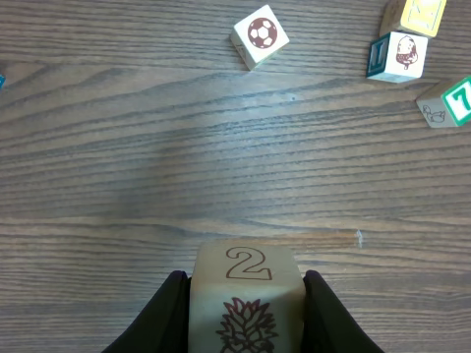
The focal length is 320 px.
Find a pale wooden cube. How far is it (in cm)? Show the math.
Location: (248, 290)
Opposite edges: (190, 297), (304, 297)
Size in the image = 304 − 190 = 114 px
True size ≈ 2.9 cm
Distance = focal length × true size ÷ size in the image = 320 × 2.9 ÷ 114 = 8.1 cm
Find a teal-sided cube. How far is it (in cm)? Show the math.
Location: (450, 103)
Opposite edges: (441, 84), (463, 124)
Size in the image = √((463 − 441)² + (124 − 84)²) = 46 px
True size ≈ 3.7 cm
Distance = focal length × true size ÷ size in the image = 320 × 3.7 ÷ 46 = 25.7 cm
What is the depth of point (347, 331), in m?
0.063
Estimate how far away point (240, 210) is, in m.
0.271
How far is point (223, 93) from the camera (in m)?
0.258
